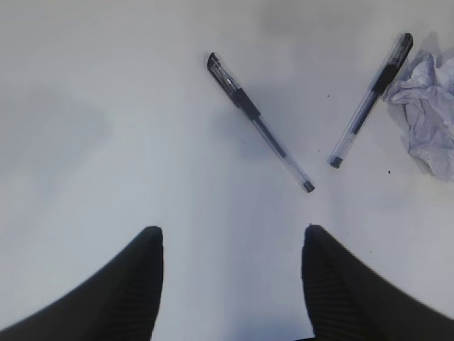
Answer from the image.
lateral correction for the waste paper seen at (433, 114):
Right.
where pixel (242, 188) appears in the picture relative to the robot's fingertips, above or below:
Above.
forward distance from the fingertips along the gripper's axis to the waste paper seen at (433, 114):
201 millimetres.
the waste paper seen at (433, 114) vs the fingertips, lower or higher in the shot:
Higher.
